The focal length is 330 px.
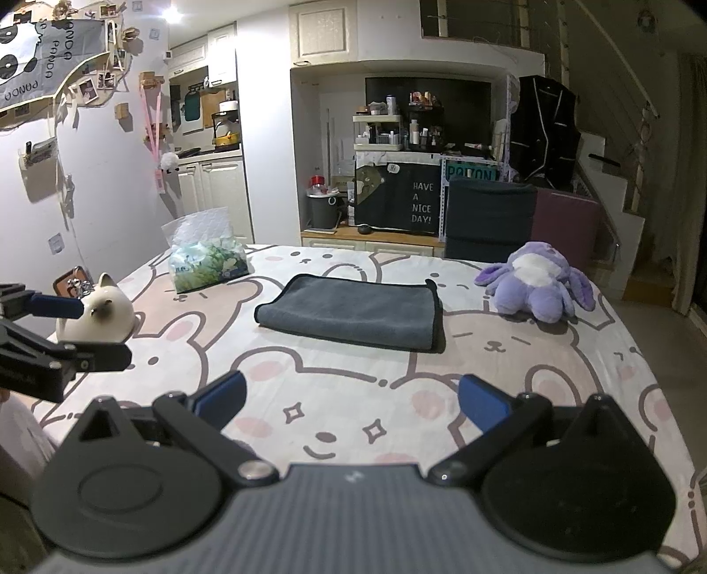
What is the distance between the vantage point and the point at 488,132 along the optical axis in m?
2.108

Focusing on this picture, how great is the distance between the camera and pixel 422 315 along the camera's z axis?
0.547m

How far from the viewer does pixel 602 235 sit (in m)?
1.824

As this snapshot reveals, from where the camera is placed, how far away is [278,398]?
1.344 ft

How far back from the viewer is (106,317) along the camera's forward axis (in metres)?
0.469

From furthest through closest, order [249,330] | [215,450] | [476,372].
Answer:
1. [249,330]
2. [476,372]
3. [215,450]

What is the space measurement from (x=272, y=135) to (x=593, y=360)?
7.666 ft

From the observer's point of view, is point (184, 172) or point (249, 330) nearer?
point (249, 330)

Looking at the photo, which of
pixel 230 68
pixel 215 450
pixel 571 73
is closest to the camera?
pixel 215 450

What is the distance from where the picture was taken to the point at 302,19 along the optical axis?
159.1cm

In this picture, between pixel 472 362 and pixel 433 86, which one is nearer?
pixel 472 362

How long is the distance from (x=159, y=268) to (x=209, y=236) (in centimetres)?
24.1

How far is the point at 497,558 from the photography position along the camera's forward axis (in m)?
0.033

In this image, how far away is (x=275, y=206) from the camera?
2.417 m

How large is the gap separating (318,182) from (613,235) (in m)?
2.296

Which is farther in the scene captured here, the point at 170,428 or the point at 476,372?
the point at 476,372

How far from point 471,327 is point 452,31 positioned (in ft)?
6.692

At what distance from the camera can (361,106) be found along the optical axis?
227.7cm

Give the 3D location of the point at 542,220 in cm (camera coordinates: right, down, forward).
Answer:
(112.1, -47.1, 167.5)

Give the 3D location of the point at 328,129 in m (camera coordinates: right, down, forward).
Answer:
(-0.198, -1.395, 2.426)

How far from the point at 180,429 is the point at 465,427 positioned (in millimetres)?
361

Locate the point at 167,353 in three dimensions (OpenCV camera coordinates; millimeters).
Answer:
(-313, 90, 487)

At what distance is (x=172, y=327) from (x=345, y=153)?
234.2cm
